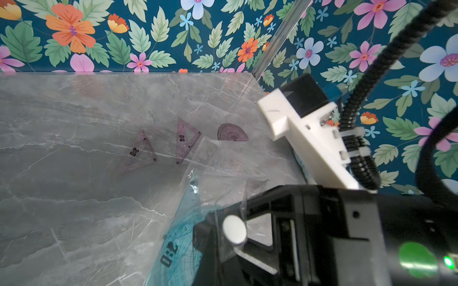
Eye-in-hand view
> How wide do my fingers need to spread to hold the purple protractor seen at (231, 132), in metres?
about 0.053 m
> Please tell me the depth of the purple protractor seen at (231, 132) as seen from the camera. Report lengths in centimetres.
about 45.4 cm
